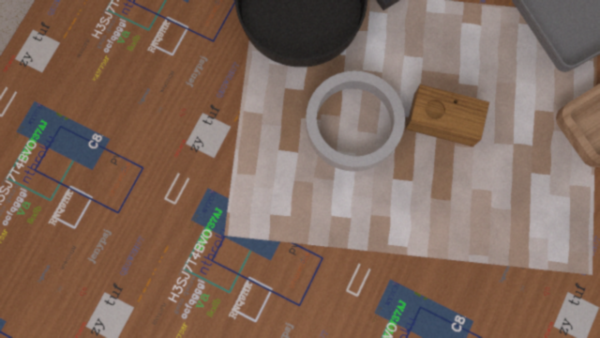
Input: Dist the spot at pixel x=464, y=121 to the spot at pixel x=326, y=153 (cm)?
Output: 14
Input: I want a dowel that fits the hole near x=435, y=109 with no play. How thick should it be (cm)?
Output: 2
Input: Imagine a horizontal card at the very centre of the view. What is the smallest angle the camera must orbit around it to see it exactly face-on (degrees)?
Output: 11
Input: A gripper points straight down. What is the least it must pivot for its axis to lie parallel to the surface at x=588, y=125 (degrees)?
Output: 90
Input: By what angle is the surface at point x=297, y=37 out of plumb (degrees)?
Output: 90
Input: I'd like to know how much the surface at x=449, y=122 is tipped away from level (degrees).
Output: 0
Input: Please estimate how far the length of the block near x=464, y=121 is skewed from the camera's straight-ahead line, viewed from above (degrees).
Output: 76
